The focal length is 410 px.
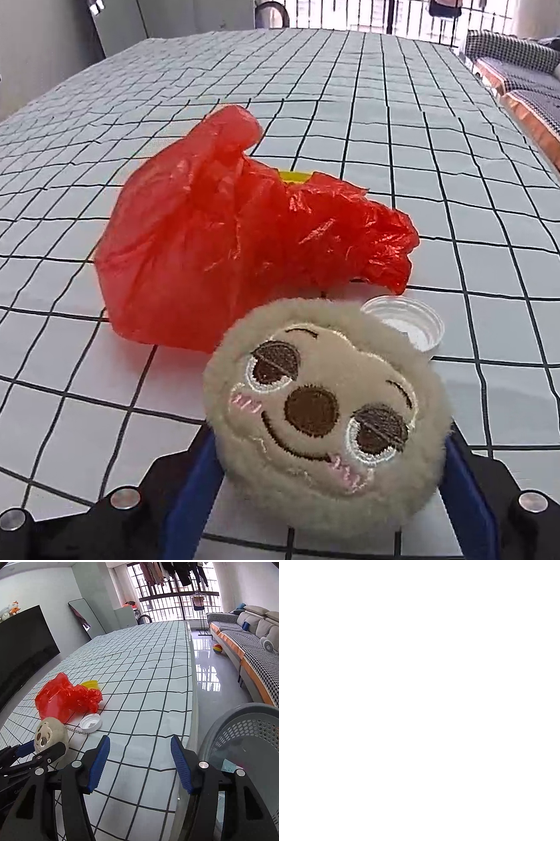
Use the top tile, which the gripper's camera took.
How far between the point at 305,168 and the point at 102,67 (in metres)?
0.716

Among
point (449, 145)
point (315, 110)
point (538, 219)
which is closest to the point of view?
point (538, 219)

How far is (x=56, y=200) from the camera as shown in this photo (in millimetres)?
313

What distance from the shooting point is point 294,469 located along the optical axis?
0.091 metres

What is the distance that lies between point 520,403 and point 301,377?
0.392 feet

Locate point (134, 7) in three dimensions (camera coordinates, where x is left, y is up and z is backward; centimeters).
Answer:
(85.8, 153.7, -181.9)

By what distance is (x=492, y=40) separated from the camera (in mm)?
2086

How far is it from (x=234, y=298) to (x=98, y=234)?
17.4 cm

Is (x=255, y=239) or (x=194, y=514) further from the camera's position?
(x=255, y=239)

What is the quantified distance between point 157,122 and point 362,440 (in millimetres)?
423

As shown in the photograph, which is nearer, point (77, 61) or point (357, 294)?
point (357, 294)

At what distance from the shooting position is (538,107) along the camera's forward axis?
4.521 ft

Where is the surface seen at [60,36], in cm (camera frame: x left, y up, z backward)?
(110.5, 119.8, -151.8)

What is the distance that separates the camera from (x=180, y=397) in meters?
0.171

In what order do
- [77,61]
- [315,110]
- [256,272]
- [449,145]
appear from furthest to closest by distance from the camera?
[77,61]
[315,110]
[449,145]
[256,272]

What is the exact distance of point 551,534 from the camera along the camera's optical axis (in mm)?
53

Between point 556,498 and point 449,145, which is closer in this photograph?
point 556,498

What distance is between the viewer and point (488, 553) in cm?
5.8

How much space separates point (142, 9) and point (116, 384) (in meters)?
2.431

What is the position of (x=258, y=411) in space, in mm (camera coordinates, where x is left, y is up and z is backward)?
(6, -33, -99)

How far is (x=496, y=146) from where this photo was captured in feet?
1.161

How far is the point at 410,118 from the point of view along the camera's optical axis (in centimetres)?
39.8

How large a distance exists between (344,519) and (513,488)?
0.043 meters
